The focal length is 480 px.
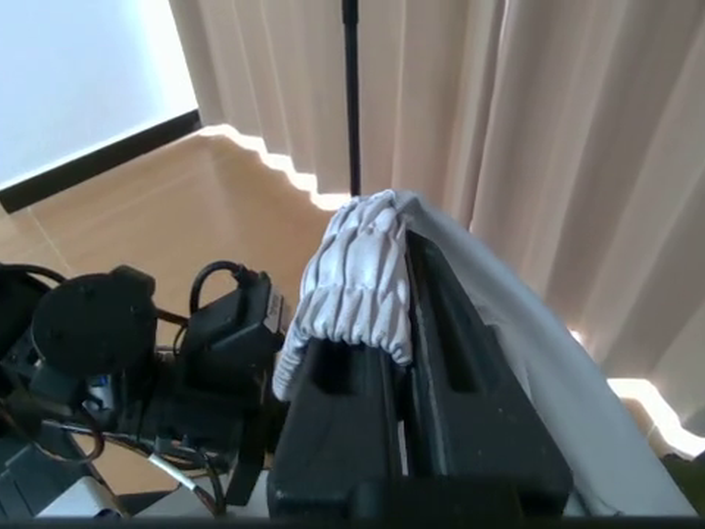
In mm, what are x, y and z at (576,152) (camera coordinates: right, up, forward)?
(385, 192, 814)

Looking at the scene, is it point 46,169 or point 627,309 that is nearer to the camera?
point 627,309

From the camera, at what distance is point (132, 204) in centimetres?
158.0

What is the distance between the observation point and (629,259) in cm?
86.0

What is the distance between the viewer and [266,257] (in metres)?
1.36

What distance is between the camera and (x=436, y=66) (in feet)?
2.92

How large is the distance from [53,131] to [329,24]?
1.32m

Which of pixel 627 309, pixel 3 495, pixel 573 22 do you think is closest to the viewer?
pixel 3 495

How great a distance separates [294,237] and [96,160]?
1.01m

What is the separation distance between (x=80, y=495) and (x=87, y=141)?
67.59 inches

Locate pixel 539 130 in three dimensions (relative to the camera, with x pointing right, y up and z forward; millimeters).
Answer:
(328, 234, 829)

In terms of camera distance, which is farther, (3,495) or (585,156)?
(585,156)

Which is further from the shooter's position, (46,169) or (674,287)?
(46,169)

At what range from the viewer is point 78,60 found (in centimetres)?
169.4

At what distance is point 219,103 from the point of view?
1557mm

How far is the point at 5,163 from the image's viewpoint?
5.788 feet

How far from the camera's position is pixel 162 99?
1929 millimetres

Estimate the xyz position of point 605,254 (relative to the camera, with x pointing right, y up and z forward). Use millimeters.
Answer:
(472, 17, 881)

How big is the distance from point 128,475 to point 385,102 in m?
0.96

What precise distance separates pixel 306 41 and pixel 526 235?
654mm

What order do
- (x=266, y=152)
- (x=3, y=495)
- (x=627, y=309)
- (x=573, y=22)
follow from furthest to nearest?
(x=266, y=152)
(x=627, y=309)
(x=573, y=22)
(x=3, y=495)

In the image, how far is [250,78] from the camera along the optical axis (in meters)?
1.34

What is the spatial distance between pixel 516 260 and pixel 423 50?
484 millimetres
